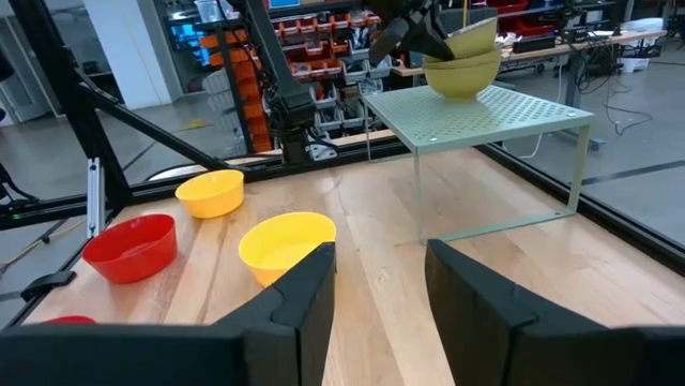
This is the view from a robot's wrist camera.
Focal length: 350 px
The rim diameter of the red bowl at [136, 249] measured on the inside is 10cm.
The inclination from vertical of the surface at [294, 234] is 22°.
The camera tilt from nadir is 63°.
